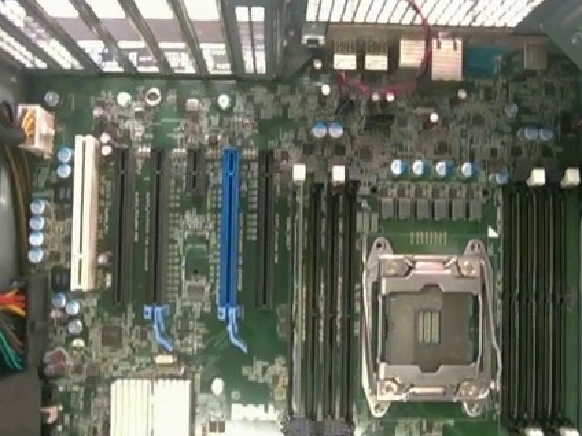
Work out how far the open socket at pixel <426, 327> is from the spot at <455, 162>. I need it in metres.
About 0.098m, straight-line.

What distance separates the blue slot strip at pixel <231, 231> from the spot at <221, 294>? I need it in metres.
Best guess: 0.036m.

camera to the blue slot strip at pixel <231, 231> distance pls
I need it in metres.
About 0.307m.

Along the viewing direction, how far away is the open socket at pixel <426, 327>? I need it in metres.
Approximately 0.311m.

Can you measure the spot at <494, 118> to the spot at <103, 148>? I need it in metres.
About 0.228m, straight-line.

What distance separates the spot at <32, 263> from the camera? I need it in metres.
Around 0.307m.

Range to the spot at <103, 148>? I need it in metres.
Maybe 0.303m.

